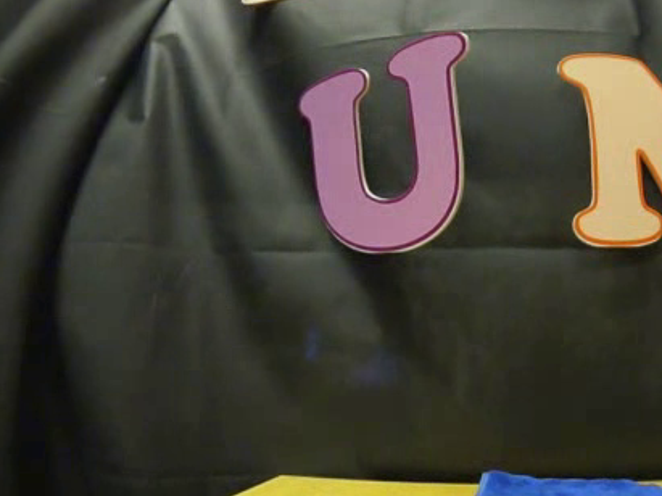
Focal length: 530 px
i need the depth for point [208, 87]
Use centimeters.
81.4
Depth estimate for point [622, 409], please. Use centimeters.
53.0
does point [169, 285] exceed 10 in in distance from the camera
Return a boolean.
True
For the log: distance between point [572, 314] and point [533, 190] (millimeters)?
183
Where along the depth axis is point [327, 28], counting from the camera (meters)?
0.791
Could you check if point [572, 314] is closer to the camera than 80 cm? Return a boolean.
True
